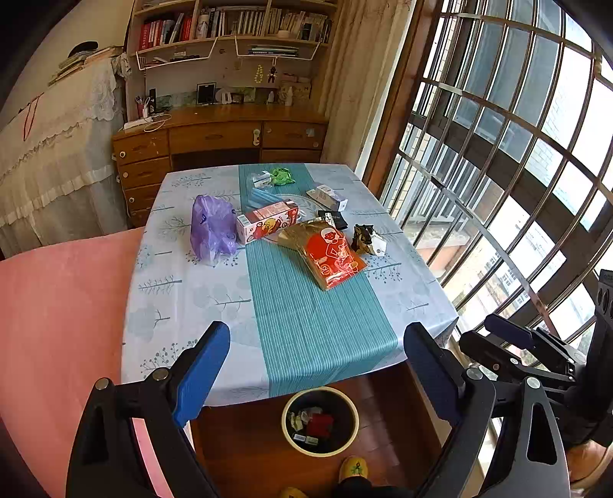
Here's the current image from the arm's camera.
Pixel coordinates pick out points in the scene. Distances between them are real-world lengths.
Going straight from pixel [494, 276] to pixel [248, 238] covers 75cm.
Given pixel [440, 307] and pixel [364, 215], the farther one from the lens is pixel [364, 215].
Along the camera's viewing axis, pixel [309, 129] is 110cm out.
The 3D distance between pixel [295, 305] and pixel [364, 215] comes to 35cm.
Between pixel [172, 203] and pixel [309, 129], the distance is 86cm.
In this image, the depth of pixel [172, 203] is roughly 53cm.
